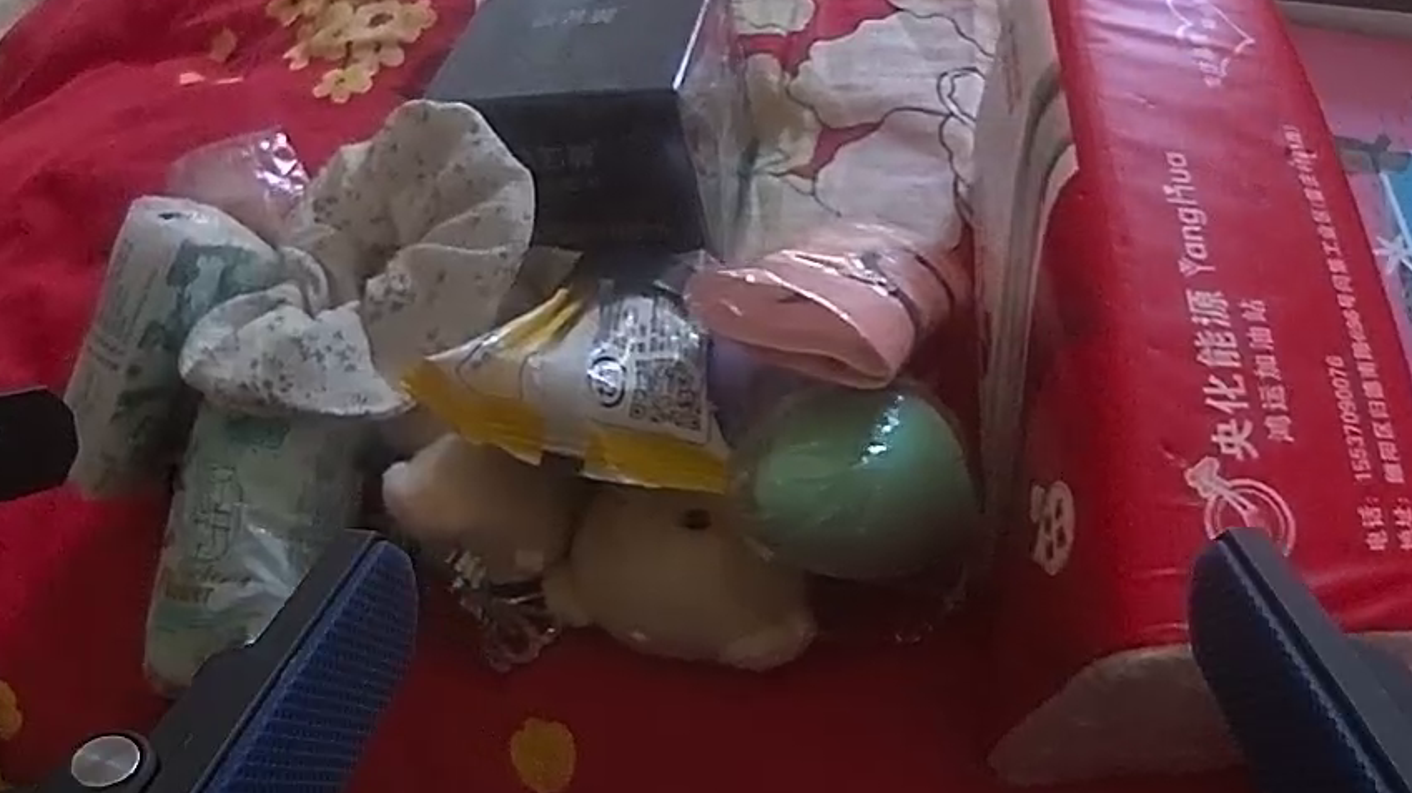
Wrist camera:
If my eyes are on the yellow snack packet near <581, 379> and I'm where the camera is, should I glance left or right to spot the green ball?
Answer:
right
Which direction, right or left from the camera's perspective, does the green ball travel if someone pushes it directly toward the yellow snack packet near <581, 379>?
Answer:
left
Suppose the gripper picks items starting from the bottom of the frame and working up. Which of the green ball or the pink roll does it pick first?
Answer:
the green ball
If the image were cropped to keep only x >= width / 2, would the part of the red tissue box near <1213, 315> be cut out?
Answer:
no
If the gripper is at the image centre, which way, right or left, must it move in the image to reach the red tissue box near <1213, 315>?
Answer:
right
